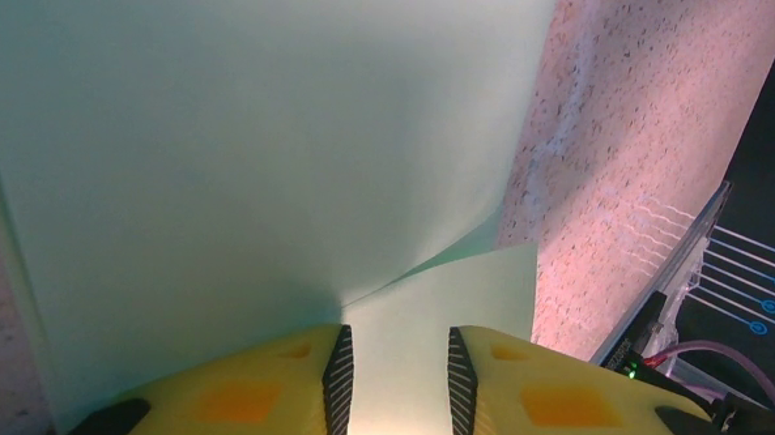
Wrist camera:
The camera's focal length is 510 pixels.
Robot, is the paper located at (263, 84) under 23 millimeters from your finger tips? No.
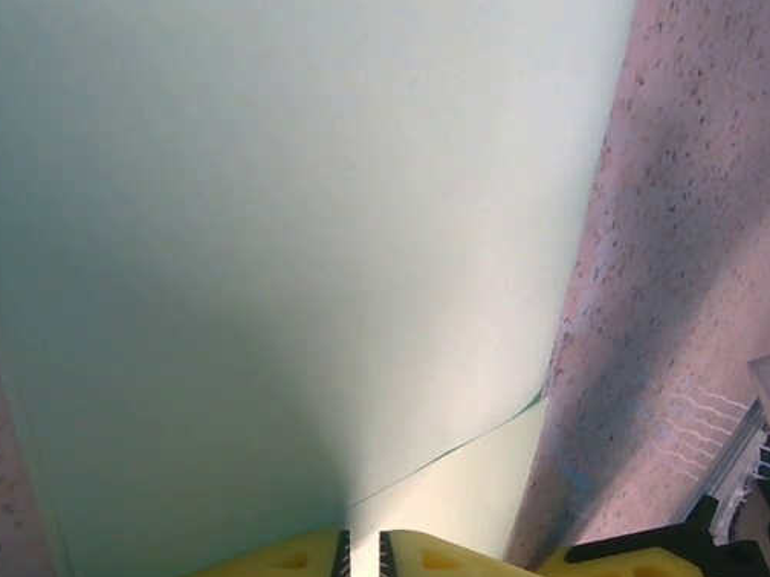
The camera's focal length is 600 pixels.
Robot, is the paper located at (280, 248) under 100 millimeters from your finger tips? Yes.
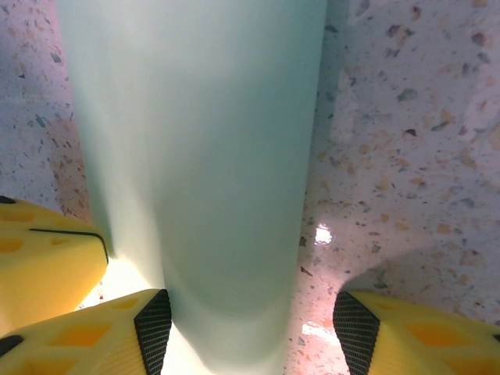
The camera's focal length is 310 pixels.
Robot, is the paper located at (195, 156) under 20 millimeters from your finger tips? No.
